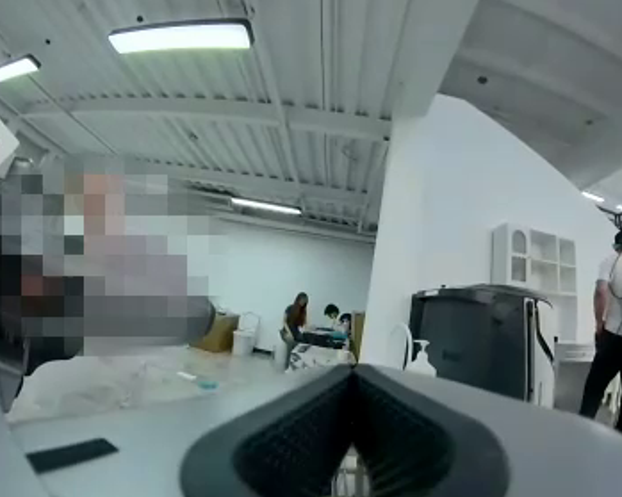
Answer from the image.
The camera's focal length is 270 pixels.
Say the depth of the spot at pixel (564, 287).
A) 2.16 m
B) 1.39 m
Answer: A
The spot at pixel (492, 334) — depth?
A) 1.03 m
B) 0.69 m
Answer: A
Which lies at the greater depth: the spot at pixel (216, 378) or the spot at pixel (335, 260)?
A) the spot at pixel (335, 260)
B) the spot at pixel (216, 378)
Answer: A
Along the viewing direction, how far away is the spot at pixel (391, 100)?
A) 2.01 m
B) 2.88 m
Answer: A
